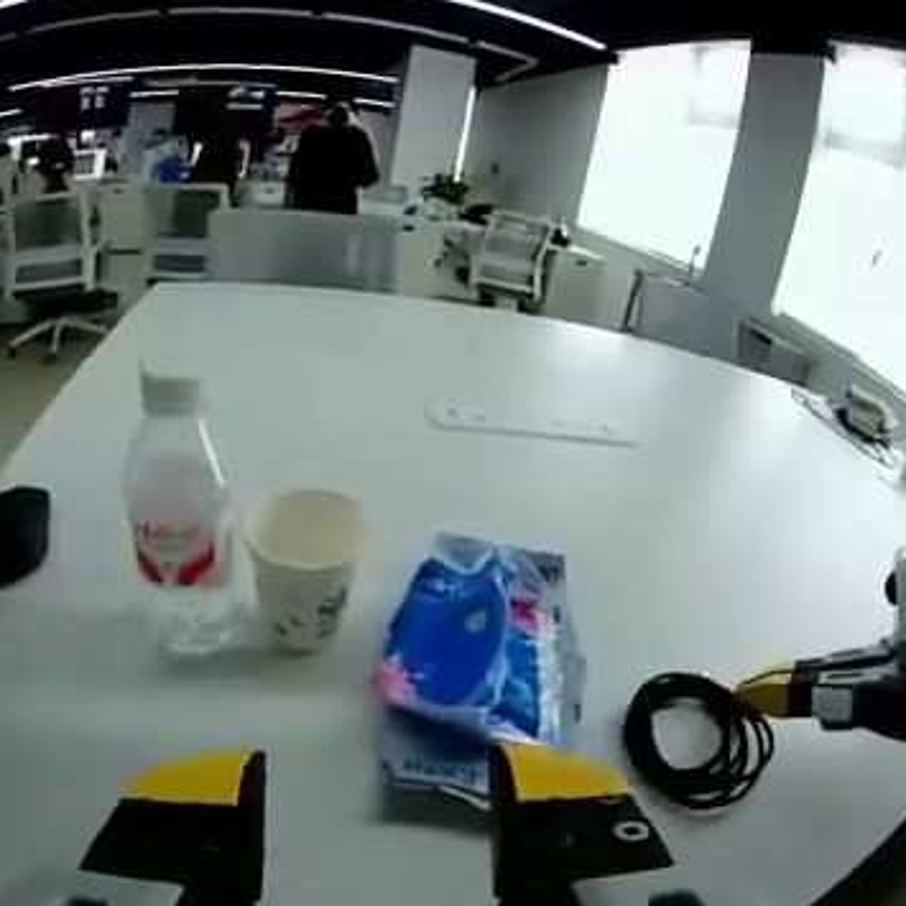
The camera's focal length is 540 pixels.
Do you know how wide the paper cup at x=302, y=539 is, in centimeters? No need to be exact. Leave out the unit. 5
